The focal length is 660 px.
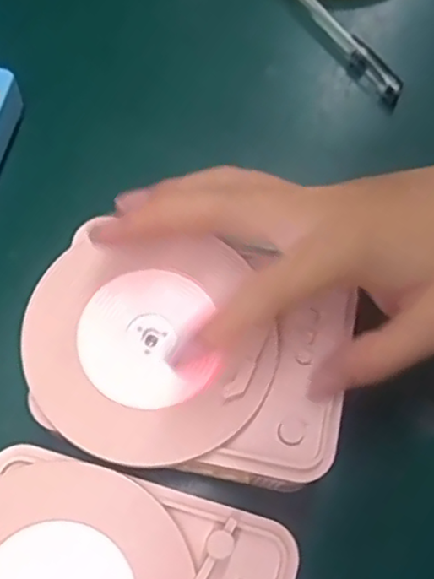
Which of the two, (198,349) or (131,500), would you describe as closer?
(198,349)

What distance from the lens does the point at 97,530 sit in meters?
0.241

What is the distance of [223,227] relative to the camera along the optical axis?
0.252m

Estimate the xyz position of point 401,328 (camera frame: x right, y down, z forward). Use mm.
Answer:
(69, 15, 252)

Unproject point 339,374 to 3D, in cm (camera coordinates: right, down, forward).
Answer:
(4.7, 3.3, 25.7)

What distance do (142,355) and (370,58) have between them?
0.219 metres

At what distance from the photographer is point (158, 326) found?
272mm

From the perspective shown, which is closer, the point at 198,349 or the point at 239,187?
the point at 198,349

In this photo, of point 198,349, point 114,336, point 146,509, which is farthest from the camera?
point 114,336

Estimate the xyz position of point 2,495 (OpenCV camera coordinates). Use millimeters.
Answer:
(-81, 78, 243)

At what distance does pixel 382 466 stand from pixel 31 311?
171mm

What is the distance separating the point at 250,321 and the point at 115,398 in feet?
0.220

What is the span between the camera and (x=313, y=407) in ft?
0.881

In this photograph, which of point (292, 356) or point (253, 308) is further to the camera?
point (292, 356)

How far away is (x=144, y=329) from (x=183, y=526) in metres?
0.080

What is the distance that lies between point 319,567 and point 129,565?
0.095 metres

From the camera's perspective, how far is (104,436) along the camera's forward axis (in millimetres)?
254

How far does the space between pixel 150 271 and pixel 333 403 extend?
0.304 feet

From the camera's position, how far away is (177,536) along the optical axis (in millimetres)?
242

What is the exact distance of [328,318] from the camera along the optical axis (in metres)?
0.279

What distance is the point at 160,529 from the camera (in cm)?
24.2

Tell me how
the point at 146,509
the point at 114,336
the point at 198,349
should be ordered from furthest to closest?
the point at 114,336, the point at 146,509, the point at 198,349

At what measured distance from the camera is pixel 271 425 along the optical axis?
0.265 meters
